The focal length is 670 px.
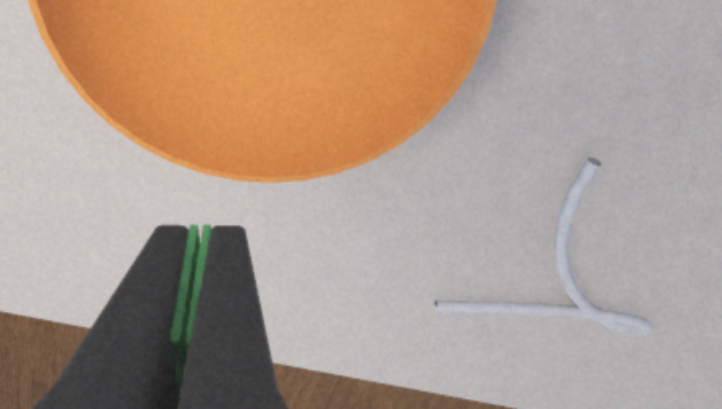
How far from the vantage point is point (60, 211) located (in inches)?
13.06

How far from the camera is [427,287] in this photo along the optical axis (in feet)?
1.240

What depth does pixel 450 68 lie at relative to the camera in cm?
25.0

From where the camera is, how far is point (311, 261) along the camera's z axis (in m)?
0.362

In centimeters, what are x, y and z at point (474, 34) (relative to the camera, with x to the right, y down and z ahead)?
(3.9, -6.0, 23.8)

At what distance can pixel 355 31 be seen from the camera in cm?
27.0

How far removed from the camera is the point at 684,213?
350 millimetres

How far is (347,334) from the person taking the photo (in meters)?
0.402

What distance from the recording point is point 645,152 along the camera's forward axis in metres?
0.324

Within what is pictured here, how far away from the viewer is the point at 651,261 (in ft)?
1.218
